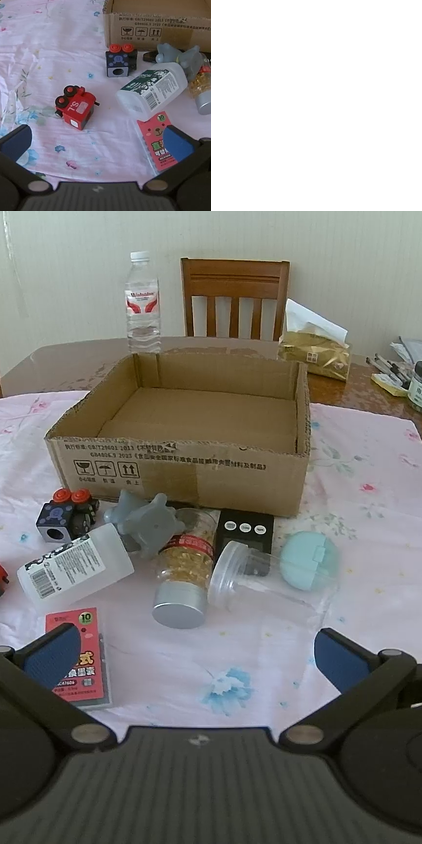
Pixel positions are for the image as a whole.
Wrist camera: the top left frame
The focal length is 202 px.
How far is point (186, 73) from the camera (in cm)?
25.5
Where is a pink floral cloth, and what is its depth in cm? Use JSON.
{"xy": [24, 59], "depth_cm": 35.0}
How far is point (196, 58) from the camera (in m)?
0.256
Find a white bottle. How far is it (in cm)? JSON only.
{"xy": [153, 88], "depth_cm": 23.2}
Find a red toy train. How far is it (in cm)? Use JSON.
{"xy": [76, 107], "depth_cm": 25.8}
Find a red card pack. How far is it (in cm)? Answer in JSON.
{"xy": [157, 138], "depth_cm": 24.3}
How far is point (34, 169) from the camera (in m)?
0.232
